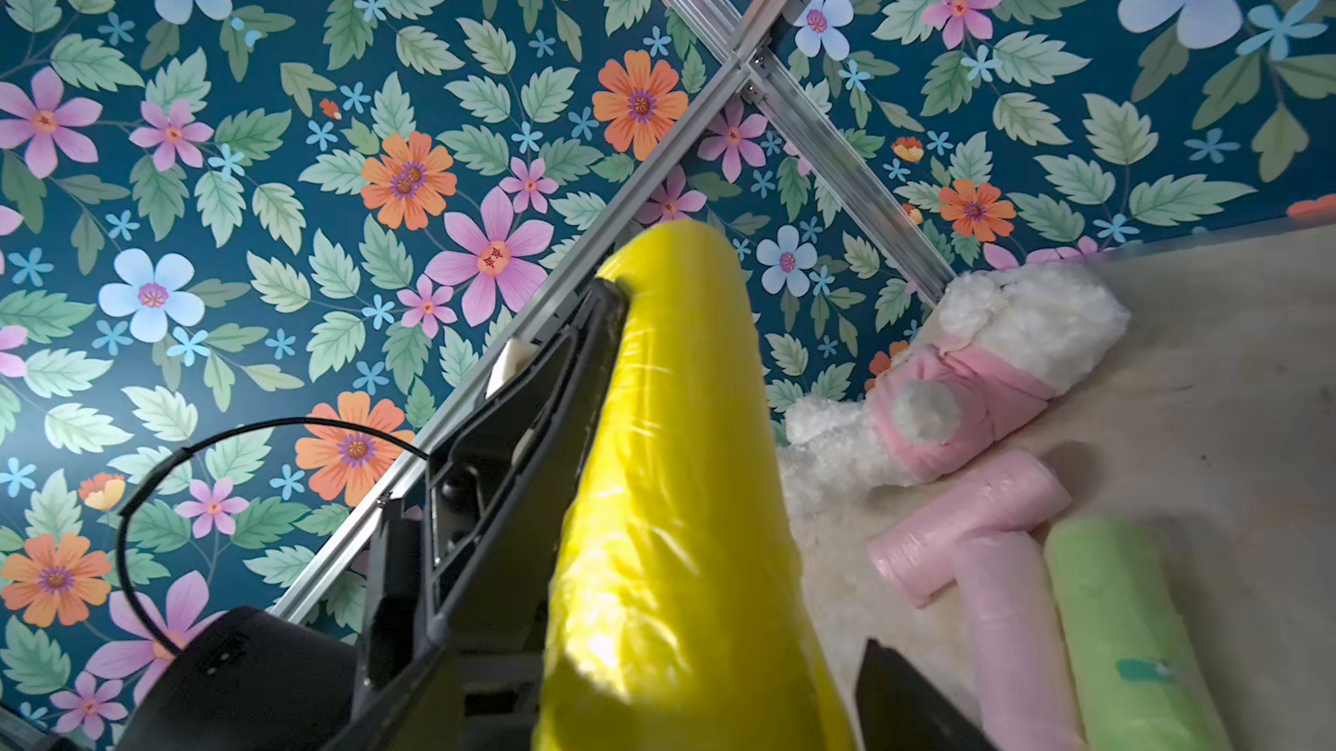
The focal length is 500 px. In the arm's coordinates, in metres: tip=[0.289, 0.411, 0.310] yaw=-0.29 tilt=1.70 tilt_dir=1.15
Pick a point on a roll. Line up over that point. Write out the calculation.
Roll: pixel (679, 534)
Going straight down, the gripper lands at: (647, 676)
Offset right in the picture ~ 0.026 m
Offset up in the picture ~ -0.004 m
Picture right, in the arm's axes = (cos(yaw), sin(yaw)) = (cos(-0.29), sin(-0.29)) = (0.958, -0.286)
Picture up, in the arm's axes = (-sin(yaw), cos(yaw)) = (0.286, 0.958)
Move = offset right * picture right + offset up * picture up = 0.026 * (0.958, -0.286) + (-0.004) * (0.286, 0.958) = (0.024, -0.011) m
Target = tip + move = (0.289, 0.411) + (0.024, -0.011) = (0.313, 0.400) m
Distance to move = sqrt(0.024**2 + (-0.011)**2) = 0.026 m
Lined up before the move (within 0.02 m)? 0.026 >= 0.02, so no
